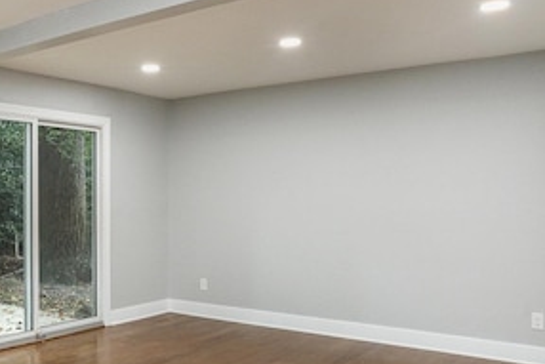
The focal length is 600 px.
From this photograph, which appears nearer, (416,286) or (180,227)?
(416,286)

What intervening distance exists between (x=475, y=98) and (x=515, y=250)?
1.27m

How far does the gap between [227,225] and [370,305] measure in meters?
1.68

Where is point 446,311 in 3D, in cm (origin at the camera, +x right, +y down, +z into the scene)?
(141, 110, 539)

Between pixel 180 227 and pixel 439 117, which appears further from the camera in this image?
pixel 180 227

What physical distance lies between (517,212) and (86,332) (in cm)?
389

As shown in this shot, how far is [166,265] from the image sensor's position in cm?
676

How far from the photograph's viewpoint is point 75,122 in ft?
18.3

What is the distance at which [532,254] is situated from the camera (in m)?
5.11

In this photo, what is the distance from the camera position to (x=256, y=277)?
6.26 m

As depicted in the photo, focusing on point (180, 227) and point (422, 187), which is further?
point (180, 227)

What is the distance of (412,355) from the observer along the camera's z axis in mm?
5209

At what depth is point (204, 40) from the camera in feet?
14.2

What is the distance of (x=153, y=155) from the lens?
6.61 metres

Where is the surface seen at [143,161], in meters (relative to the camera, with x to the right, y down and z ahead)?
(-1.43, -0.23, 6.46)

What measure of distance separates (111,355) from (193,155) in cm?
261

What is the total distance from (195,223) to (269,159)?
1158 millimetres

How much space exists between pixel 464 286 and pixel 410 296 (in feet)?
1.43

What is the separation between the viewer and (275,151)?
244 inches

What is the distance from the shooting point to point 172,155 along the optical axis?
6790mm

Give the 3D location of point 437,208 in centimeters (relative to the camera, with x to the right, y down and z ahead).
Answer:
(135, 23, 547)
